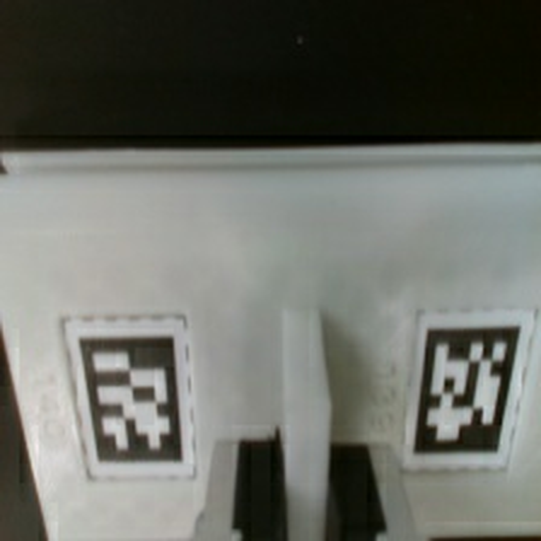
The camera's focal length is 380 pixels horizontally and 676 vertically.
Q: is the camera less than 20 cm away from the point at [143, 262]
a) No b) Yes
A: b) Yes
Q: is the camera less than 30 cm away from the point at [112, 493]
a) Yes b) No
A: a) Yes
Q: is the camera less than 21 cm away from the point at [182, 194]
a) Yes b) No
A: a) Yes
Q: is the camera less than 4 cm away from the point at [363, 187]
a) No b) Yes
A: a) No
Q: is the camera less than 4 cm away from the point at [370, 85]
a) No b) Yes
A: a) No
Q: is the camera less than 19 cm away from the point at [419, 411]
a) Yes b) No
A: a) Yes
